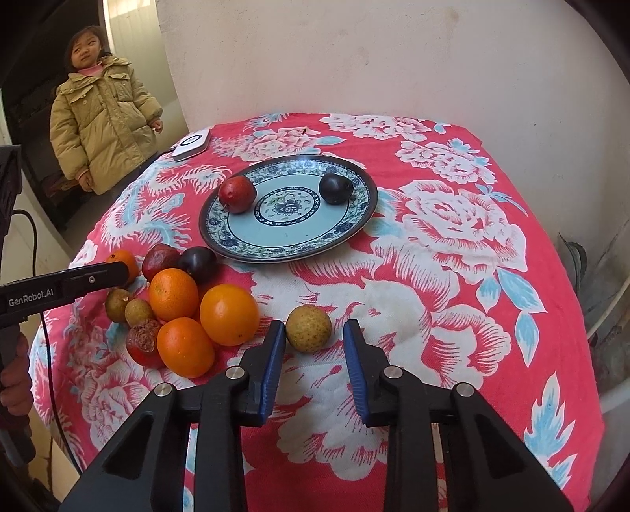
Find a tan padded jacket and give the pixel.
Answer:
(102,118)

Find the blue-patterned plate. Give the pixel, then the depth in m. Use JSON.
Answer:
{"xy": [283, 252], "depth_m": 0.159}

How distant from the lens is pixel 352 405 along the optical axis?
10.3 centimetres

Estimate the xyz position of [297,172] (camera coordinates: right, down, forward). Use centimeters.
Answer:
(-1.9, -9.4, 23.3)

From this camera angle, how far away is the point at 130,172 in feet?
2.317

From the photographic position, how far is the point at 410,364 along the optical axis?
0.367 feet

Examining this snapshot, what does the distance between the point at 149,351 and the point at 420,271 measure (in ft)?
0.565

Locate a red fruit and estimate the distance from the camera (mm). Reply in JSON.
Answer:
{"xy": [238, 193], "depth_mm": 181}

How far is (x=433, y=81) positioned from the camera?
0.916 ft

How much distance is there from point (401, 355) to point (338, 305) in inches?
1.81

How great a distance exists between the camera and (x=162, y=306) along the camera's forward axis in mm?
120

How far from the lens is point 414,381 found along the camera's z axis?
0.237 ft

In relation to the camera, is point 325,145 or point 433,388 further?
point 325,145

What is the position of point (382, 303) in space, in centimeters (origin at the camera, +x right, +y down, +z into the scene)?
(3.9, 2.2, 13.6)

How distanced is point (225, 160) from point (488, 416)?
34.5 centimetres

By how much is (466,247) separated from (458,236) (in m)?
0.012

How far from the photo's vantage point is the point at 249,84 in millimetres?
334

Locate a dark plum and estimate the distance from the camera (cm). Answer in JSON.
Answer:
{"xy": [335, 189], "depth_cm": 18.1}

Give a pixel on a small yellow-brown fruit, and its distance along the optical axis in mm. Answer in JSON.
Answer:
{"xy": [308, 329], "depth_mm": 113}

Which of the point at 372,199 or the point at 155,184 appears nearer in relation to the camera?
the point at 372,199

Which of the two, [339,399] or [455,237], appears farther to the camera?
[455,237]

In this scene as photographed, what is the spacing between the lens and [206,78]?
0.321 metres
